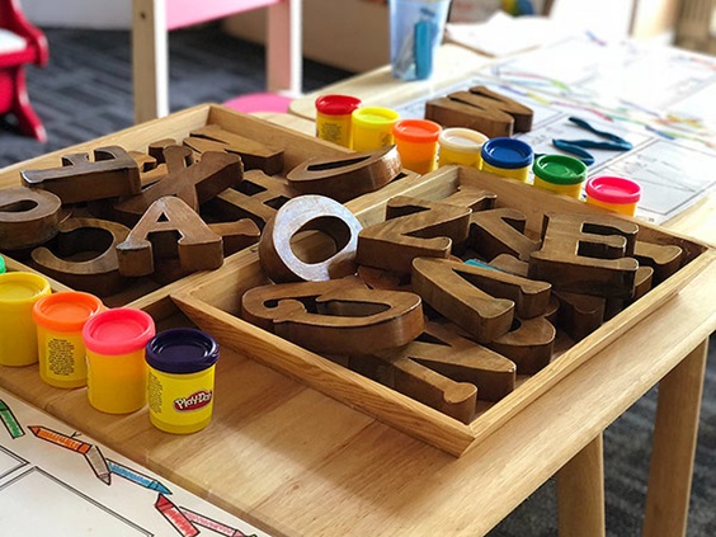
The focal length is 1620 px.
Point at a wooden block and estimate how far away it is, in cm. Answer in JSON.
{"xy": [335, 315], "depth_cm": 139.6}
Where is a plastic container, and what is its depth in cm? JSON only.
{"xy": [182, 380], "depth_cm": 128.4}
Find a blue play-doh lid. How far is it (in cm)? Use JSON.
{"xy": [182, 351], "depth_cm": 131.5}
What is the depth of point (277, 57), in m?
2.527
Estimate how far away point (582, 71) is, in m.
2.149
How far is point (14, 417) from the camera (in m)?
1.323
